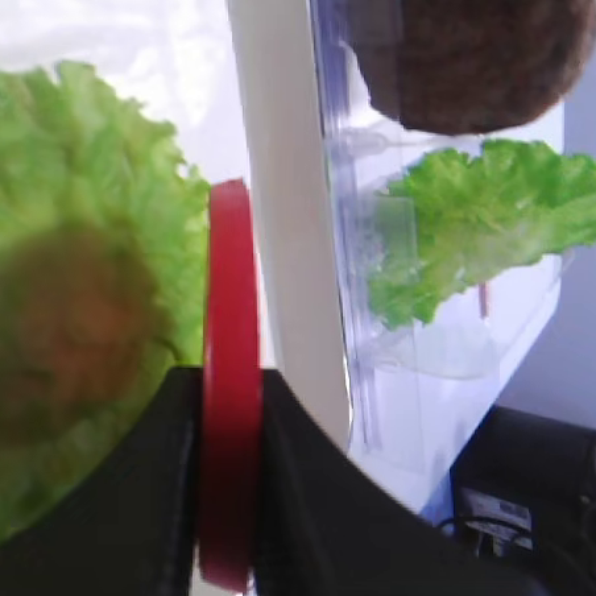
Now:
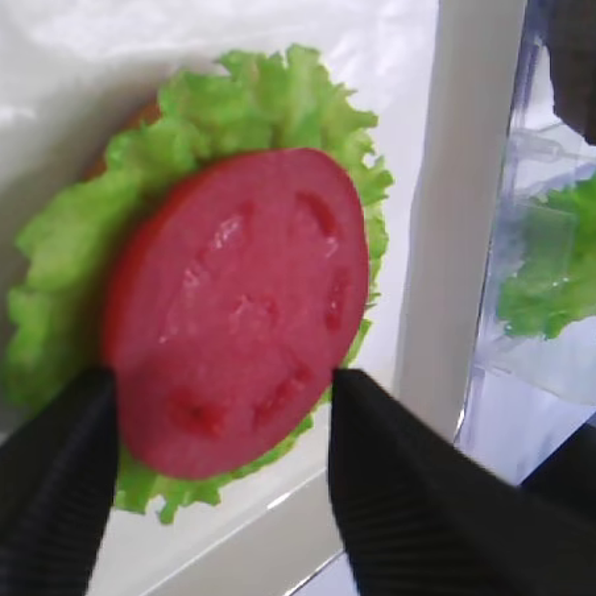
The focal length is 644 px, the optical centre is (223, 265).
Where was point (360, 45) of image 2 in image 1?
[158, 64]
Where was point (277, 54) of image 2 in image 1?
[41, 70]
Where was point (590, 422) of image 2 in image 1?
[497, 403]
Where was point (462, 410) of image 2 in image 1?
[350, 407]
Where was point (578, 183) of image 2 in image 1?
[410, 170]
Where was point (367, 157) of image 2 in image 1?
[180, 168]
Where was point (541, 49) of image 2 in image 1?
[347, 50]
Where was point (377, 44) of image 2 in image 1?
[176, 61]
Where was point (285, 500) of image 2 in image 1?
hidden
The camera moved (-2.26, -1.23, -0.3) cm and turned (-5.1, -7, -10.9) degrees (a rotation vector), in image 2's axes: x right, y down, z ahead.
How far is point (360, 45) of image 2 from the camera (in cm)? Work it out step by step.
Same point in image 1: (158, 64)
Lens distortion: small
Corrected for the turn = (158, 64) rotated by (5.1, 7, 10.9) degrees = (282, -2)
Parallax in x = 282 - 360 = -78 px
Pixels from centre = 282 - 223 = 59 px
Depth = (focal length * move right - pixels from centre * move ahead) / parallax = (644 * (-2.26) - 59 * (-0.3)) / (-78) = (-1455.44 - (-17.7)) / (-78) = -1437.74 / (-78) = 18.4 cm
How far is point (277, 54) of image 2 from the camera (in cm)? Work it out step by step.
Same point in image 1: (41, 70)
Lens distortion: small
Corrected for the turn = (41, 70) rotated by (5.1, 7, 10.9) degrees = (164, -13)
Parallax in x = 164 - 277 = -113 px
Pixels from centre = 164 - 223 = -59 px
Depth = (focal length * move right - pixels from centre * move ahead) / parallax = (644 * (-2.26) - (-59) * (-0.3)) / (-113) = (-1455.44 - 17.7) / (-113) = -1473.14 / (-113) = 13.0 cm
